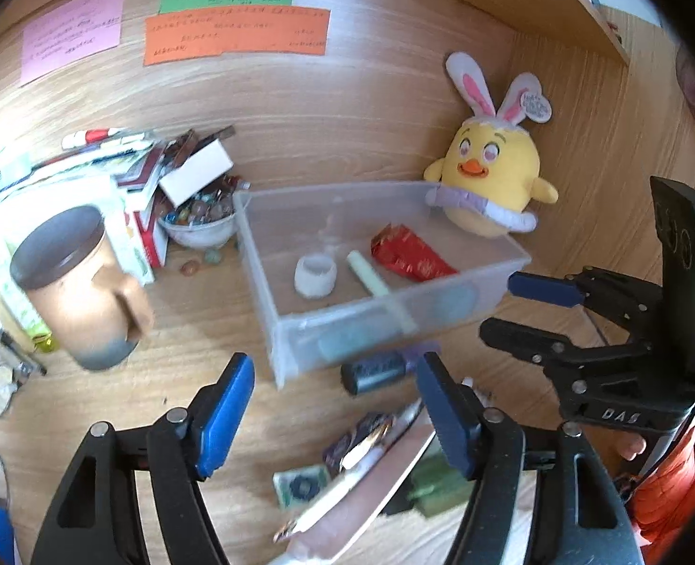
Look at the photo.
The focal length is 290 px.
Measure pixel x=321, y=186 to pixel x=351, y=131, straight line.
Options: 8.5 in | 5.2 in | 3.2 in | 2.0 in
5.2 in
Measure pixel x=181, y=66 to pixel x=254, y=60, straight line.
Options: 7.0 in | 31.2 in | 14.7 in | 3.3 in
3.3 in
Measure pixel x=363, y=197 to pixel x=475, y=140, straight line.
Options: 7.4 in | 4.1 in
7.4 in
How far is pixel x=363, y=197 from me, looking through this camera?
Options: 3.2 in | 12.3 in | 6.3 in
12.3 in
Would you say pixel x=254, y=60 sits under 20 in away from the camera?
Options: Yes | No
Yes
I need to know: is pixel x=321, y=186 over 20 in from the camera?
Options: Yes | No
No
